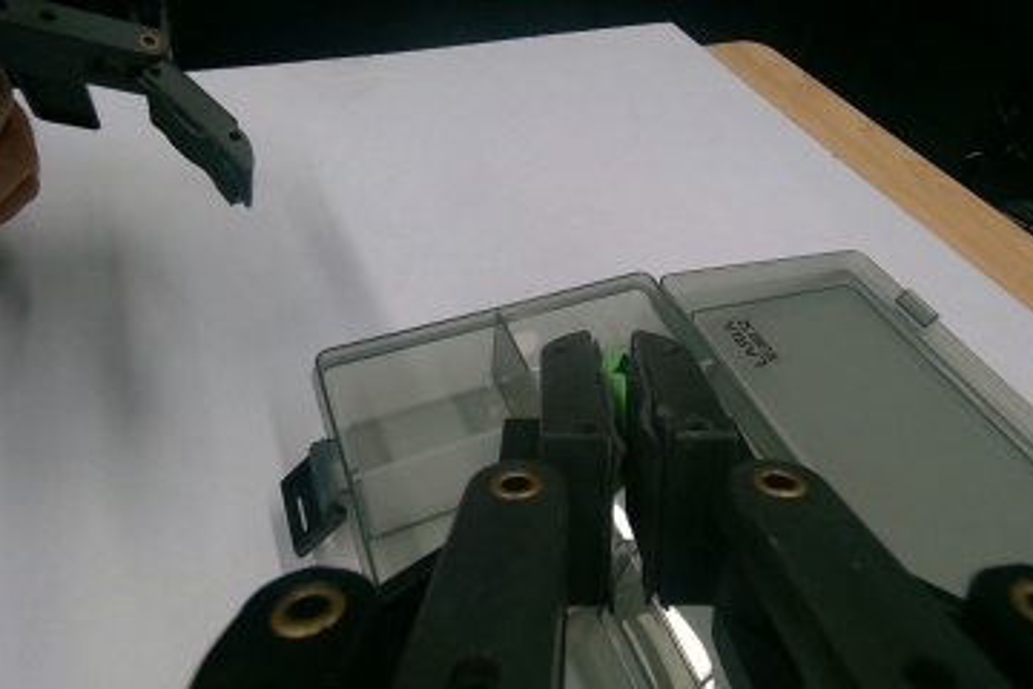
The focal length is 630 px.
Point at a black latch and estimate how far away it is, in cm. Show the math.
Location: (317, 512)
Endpoints: (307, 454), (319, 542)
Apparent size = sqrt((319 - 307)^2 + (542 - 454)^2) = 89 px
Actual size ≈ 2.7 cm
Depth = focal length * actual size / apparent size = 630 * 2.7 / 89 = 19.1 cm
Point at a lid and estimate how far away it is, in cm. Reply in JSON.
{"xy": [862, 394], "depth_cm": 27.3}
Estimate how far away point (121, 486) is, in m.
0.21
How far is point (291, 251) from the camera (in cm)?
29.4
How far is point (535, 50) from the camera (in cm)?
45.1
